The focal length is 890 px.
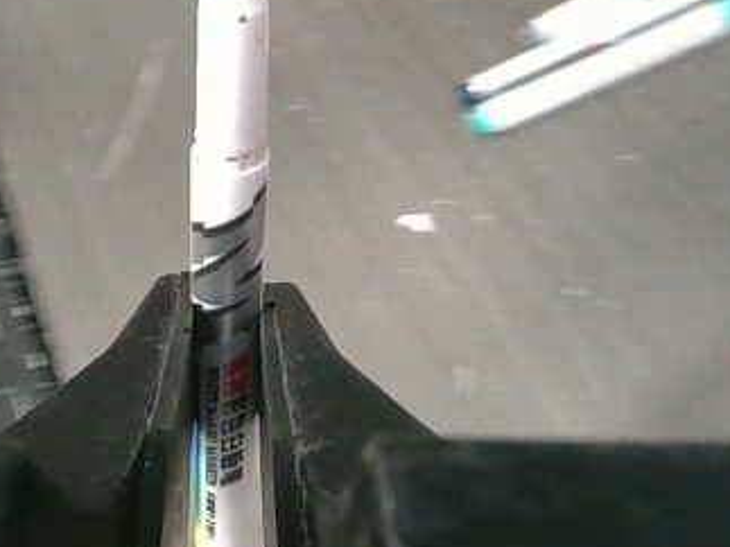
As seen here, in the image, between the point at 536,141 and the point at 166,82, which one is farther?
the point at 166,82

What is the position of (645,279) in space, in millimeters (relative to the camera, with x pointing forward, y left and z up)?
(315, -93, -1)

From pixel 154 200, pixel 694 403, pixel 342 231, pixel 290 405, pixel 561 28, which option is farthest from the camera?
pixel 154 200

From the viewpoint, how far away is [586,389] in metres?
0.317

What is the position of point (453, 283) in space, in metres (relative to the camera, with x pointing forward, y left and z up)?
(0.346, -0.032, -0.003)

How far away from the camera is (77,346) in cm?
42.9

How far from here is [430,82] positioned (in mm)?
368

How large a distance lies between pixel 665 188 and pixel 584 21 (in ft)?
0.227

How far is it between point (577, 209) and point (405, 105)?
0.281ft

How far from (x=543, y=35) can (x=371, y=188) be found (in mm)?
90

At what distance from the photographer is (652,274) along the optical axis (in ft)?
1.033

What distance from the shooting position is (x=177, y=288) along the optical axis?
0.446 ft

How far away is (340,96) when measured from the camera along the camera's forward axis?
388mm

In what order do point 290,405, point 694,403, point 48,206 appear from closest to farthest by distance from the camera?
point 290,405
point 694,403
point 48,206

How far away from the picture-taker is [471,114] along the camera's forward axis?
350mm

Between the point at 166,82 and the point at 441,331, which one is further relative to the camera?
the point at 166,82

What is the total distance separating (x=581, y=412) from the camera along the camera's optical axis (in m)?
0.316

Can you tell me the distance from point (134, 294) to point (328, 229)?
4.25 inches

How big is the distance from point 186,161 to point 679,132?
0.219m

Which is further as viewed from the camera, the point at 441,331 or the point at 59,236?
the point at 59,236

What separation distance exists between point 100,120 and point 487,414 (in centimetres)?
25.7

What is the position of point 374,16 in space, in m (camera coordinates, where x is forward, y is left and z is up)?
(0.388, -0.004, 0.113)

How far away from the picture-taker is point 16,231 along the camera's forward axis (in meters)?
0.469
